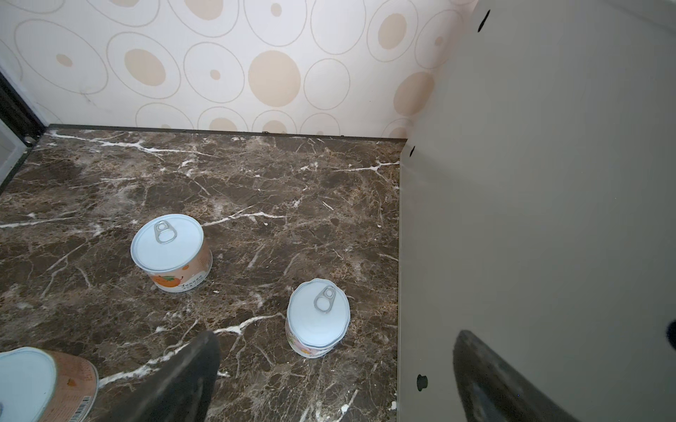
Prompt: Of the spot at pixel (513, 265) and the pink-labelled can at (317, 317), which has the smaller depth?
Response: spot at pixel (513, 265)

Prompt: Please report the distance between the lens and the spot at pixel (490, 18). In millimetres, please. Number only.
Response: 315

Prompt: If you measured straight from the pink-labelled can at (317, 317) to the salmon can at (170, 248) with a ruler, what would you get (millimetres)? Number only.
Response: 192

